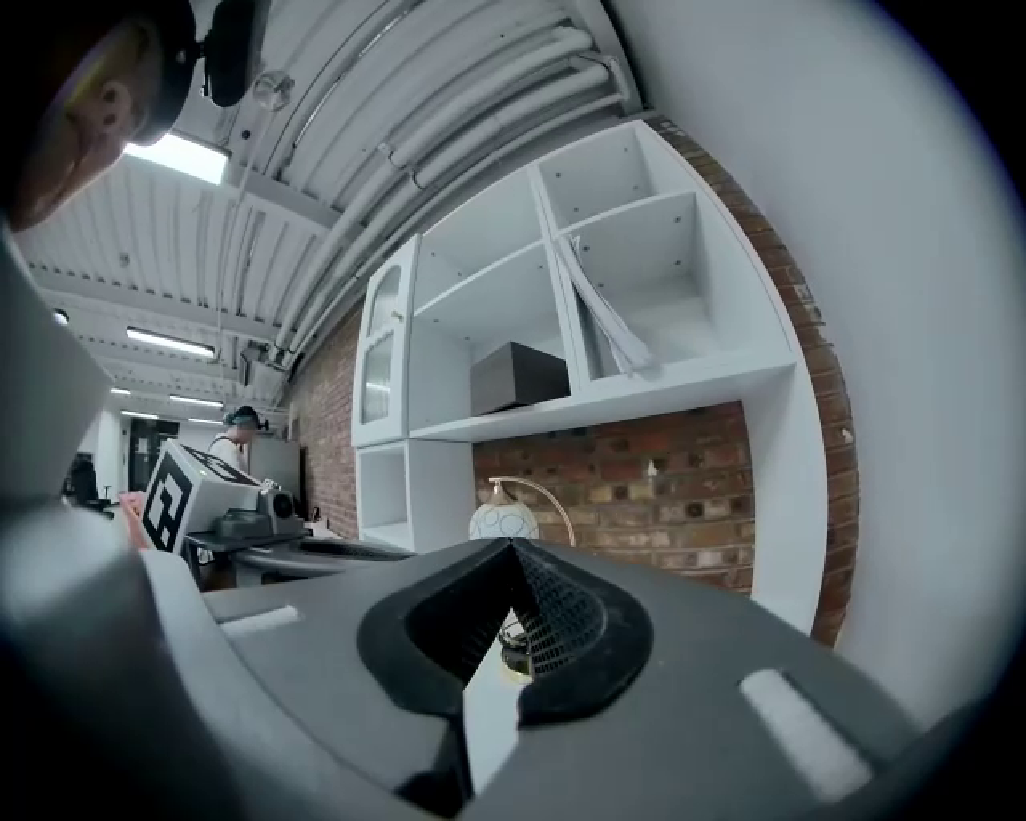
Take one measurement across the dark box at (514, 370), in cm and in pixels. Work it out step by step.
Actual span ≈ 10.2 cm
Opposite edges: (508, 342), (522, 406)
Span in the image = √((522 − 508)² + (406 − 342)²) = 66 px
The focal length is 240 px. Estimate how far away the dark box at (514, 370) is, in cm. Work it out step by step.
Depth = focal length × actual span / span in the image = 240 × 10.2 / 66 = 37.1 cm
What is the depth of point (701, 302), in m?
0.44
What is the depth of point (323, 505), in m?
1.62
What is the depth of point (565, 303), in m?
0.36
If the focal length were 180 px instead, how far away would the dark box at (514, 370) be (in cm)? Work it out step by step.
Depth = focal length × actual span / span in the image = 180 × 10.2 / 66 = 27.8 cm
